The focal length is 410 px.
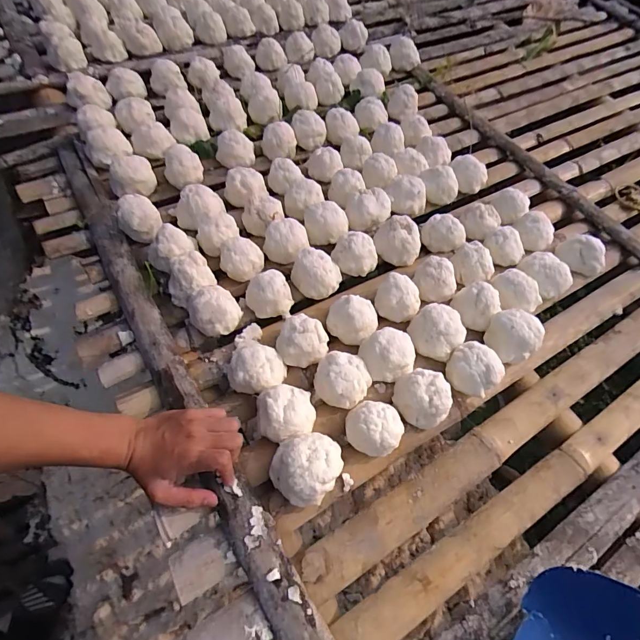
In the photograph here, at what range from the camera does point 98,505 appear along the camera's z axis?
3.438 feet

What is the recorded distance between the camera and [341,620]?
1.408 feet

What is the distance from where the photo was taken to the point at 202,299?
1.830 feet

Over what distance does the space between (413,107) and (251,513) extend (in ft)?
2.836

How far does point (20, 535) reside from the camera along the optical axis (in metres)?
1.088

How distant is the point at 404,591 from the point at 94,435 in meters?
0.370

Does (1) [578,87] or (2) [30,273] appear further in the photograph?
(2) [30,273]

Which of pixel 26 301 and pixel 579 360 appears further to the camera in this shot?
pixel 26 301

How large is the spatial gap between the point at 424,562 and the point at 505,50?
4.261 feet

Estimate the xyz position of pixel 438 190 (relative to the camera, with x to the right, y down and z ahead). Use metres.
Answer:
(0.217, -0.235, 0.747)

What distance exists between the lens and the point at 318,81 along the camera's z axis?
88.0 cm

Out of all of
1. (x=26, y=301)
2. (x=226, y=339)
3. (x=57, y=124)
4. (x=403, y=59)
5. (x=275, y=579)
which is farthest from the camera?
(x=26, y=301)

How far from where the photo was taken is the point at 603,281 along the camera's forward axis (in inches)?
28.44

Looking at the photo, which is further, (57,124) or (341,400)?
(57,124)

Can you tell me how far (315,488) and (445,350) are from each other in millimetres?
264

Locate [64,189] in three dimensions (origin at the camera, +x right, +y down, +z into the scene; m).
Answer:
(-0.424, -0.217, 0.696)

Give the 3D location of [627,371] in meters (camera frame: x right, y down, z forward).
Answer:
(0.482, 0.081, 0.629)

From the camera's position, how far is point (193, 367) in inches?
21.99

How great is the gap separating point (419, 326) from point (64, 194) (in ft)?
2.017

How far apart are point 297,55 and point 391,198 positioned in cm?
50.3

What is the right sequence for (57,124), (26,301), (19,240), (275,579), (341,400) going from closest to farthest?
(275,579)
(341,400)
(57,124)
(26,301)
(19,240)

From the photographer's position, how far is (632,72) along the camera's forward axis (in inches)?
44.17

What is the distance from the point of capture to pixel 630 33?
48.78 inches
